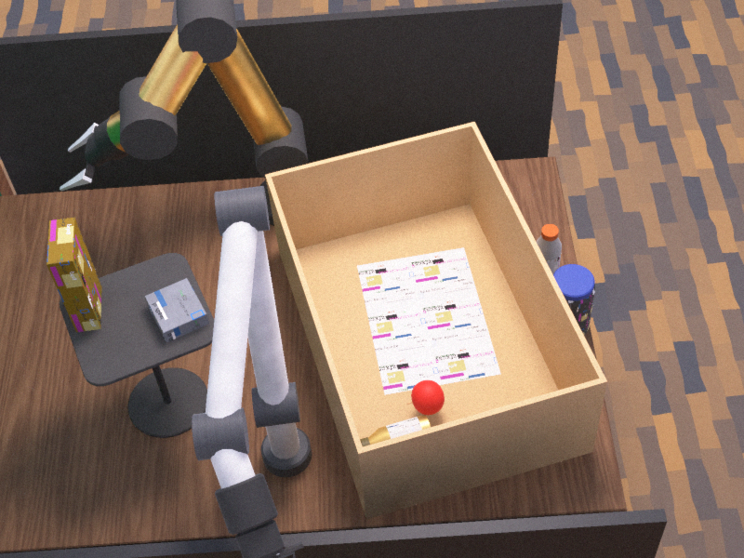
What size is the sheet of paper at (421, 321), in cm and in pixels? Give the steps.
Physical span ≈ 20.9 cm
Endpoints: (371, 332), (481, 308)
Span in pixels = √((481 - 371)² + (332 - 308)²) = 113 px
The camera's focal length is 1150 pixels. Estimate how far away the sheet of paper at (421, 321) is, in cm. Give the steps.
Depth = focal length × physical span / span in pixels = 1150 × 20.9 / 113 = 212.7 cm
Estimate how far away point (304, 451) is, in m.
1.937
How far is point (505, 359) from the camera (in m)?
2.068
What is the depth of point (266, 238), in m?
2.274
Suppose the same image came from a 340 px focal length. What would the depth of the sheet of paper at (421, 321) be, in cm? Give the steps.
Depth = focal length × physical span / span in pixels = 340 × 20.9 / 113 = 62.9 cm
